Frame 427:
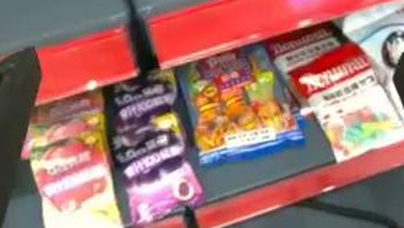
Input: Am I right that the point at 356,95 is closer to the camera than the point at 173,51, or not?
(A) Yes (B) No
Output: (B)
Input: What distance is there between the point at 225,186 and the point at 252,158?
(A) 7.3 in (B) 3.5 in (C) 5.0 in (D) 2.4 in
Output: (D)
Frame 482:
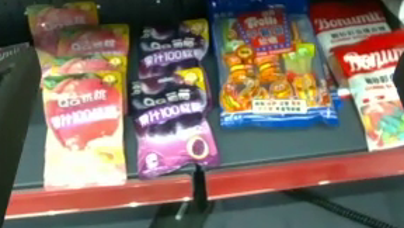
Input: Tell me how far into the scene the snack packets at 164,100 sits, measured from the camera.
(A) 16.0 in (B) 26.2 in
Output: (B)
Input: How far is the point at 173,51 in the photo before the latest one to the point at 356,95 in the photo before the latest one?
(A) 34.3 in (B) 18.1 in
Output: (B)
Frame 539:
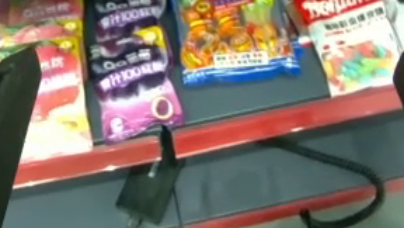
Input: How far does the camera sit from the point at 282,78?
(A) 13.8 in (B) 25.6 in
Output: (B)
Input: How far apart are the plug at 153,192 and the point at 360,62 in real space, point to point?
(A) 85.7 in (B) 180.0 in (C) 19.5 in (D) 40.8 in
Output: (C)
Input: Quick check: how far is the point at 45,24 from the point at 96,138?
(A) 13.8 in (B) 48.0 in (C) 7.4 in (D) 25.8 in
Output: (C)
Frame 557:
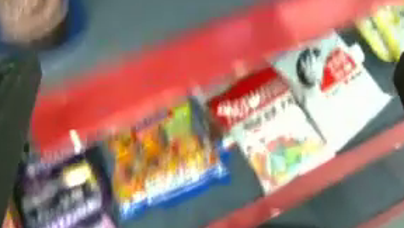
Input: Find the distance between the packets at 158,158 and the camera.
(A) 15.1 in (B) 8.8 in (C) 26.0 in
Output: (C)
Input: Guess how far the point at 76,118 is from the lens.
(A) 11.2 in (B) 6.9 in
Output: (A)
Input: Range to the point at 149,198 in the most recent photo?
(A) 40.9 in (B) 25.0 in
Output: (B)
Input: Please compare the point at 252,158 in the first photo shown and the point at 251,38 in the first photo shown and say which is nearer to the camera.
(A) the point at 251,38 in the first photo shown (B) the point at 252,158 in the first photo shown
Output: (A)
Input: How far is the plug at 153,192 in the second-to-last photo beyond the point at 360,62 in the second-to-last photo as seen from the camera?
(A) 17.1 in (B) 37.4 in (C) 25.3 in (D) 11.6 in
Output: (D)
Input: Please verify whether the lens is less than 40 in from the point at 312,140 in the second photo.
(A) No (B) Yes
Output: (B)
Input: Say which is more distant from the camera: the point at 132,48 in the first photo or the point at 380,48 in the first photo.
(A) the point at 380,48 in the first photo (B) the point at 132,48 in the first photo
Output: (A)
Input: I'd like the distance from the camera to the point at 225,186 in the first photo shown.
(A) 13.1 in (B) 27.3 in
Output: (B)
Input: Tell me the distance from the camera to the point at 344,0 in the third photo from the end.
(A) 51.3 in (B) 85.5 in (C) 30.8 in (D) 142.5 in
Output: (C)
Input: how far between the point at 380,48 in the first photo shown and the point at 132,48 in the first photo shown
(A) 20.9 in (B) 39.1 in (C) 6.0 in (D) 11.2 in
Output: (A)
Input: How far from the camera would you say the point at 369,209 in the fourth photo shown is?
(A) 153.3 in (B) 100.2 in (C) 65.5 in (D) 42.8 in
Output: (D)
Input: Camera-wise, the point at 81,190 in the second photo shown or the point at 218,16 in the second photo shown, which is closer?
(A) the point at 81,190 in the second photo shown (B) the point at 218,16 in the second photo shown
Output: (A)
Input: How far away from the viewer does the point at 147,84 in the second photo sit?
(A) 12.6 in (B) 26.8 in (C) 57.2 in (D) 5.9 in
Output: (B)
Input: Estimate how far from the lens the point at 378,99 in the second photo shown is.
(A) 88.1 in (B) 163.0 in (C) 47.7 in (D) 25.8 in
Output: (D)
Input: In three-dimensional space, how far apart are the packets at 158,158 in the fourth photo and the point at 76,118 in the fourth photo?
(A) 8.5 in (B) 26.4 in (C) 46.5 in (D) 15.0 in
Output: (D)
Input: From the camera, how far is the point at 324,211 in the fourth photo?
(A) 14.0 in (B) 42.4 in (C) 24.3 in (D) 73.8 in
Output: (B)
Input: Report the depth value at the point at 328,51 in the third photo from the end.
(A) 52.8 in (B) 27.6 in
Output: (B)
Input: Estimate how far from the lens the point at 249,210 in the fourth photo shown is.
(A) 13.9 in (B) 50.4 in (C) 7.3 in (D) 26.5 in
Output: (D)
